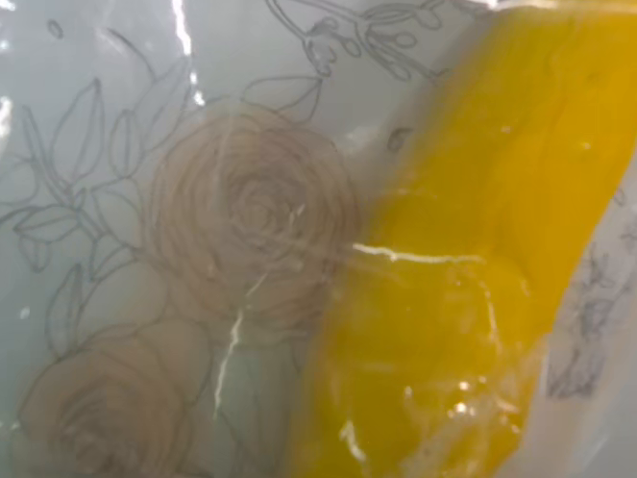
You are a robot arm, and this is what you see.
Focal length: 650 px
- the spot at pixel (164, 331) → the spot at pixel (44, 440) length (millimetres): 23
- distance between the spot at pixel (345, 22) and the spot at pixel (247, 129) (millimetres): 29
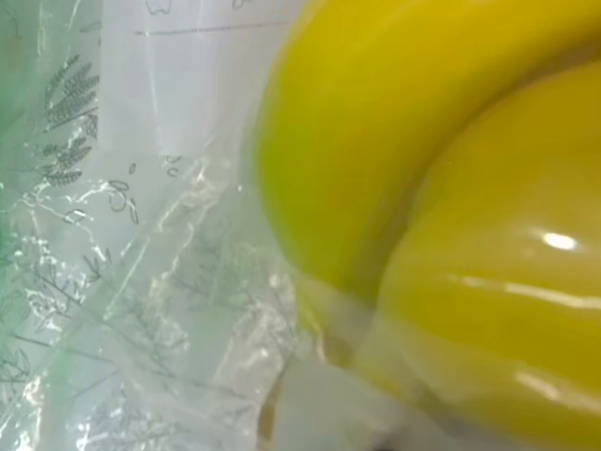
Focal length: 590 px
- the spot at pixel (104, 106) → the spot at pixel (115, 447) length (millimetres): 91
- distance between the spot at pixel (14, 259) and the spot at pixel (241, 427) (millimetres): 87
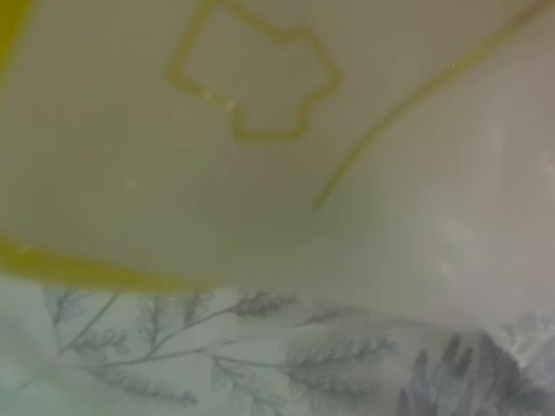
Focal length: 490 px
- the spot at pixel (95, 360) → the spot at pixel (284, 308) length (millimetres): 46
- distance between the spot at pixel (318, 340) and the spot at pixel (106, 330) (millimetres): 48
